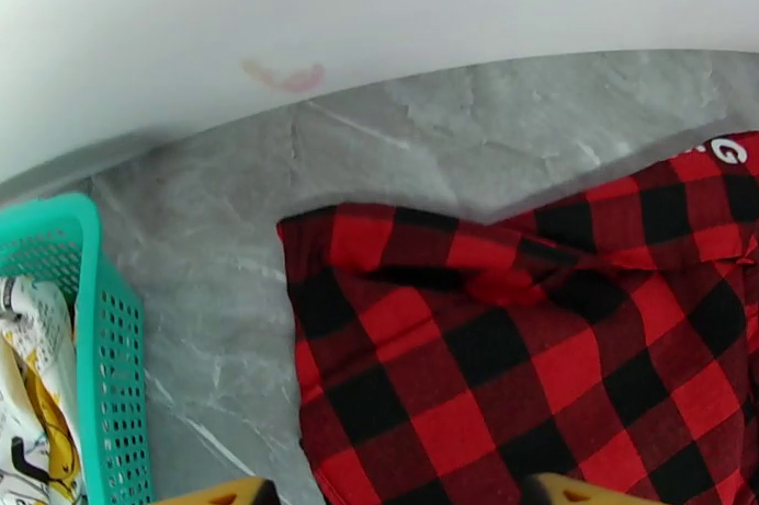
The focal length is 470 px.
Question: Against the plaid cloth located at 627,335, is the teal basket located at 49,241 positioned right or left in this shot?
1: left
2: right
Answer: 1

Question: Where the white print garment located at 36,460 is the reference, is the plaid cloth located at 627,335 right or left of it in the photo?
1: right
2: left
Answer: 1

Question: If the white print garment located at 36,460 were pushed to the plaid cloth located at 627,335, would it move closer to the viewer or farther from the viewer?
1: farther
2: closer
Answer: 1

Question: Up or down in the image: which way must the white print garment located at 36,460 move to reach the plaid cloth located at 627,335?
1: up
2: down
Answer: 1

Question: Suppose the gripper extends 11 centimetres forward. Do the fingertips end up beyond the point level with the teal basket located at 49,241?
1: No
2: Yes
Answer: 1

